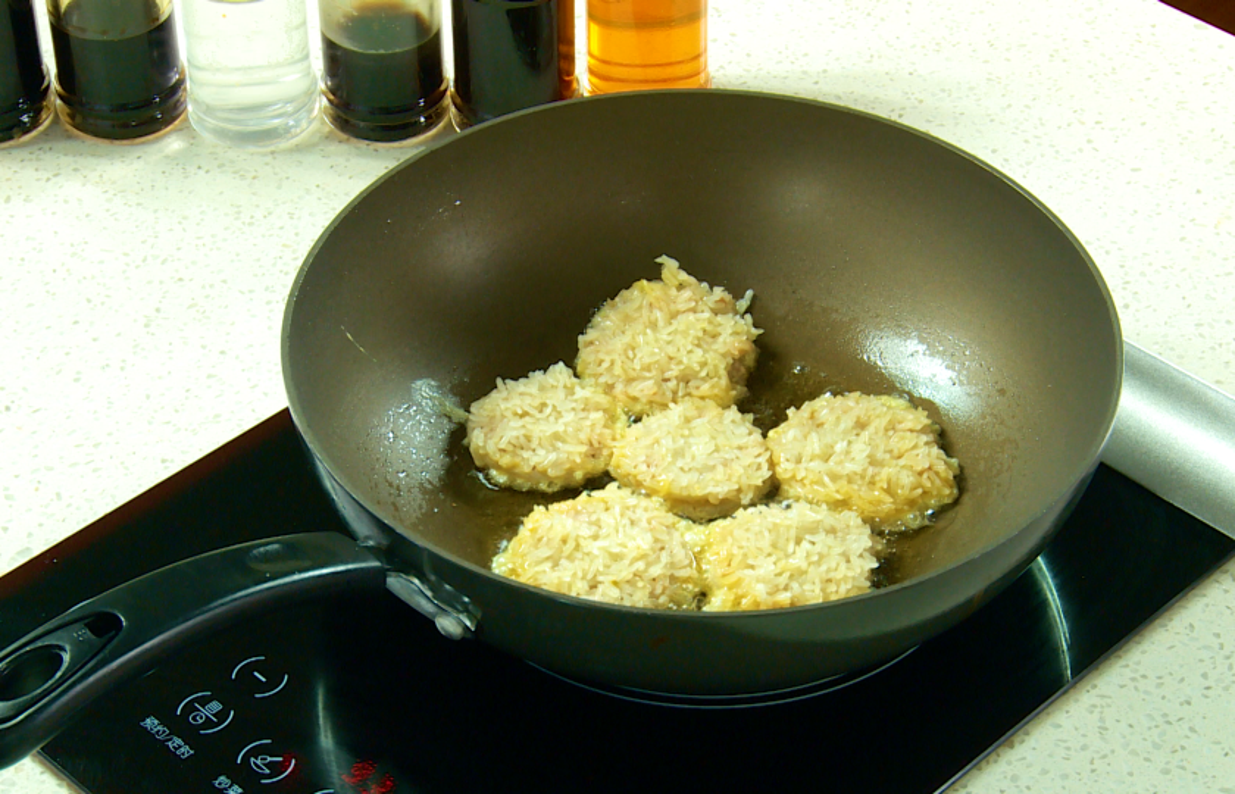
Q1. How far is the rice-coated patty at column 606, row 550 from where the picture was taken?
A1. About 29.0 in

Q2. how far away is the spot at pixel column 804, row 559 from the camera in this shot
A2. About 29.1 in

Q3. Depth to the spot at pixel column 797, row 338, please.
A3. About 34.3 in

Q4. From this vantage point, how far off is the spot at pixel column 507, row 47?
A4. About 36.6 in

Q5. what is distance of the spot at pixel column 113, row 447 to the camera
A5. About 32.0 in

